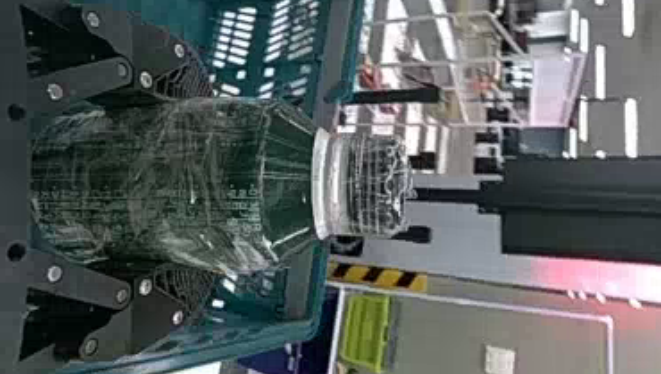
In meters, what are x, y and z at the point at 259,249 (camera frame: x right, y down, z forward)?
(-0.024, 0.021, 0.133)

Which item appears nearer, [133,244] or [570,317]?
[133,244]

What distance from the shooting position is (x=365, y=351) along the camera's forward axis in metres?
1.762

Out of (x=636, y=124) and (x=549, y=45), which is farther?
(x=549, y=45)

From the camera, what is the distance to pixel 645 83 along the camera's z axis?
455.5 cm

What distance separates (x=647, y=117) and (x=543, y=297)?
4.108 metres

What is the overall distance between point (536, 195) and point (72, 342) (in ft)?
4.170

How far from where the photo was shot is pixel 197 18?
0.557 m

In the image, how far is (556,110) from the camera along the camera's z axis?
76.22 inches

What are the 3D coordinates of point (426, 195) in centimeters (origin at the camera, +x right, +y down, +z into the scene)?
(33.7, 3.1, 134.4)

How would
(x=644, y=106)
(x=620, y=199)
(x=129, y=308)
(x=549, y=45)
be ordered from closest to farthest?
(x=129, y=308) → (x=620, y=199) → (x=644, y=106) → (x=549, y=45)

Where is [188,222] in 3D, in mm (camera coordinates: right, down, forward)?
(-49, 12, 137)

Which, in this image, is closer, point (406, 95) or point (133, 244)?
point (133, 244)

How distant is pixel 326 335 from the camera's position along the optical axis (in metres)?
1.916

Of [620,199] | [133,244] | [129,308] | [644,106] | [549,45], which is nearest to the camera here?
[129,308]

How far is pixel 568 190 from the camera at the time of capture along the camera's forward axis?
1133mm

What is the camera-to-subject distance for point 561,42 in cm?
631.8

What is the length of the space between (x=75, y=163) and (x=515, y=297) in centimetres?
200.9

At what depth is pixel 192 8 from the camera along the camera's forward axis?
54.8 centimetres

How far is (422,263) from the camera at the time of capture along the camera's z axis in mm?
2048

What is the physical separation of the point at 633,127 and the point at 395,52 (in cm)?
387.1

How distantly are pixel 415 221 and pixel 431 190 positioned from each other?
0.818 m

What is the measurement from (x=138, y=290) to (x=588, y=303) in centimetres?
203.9
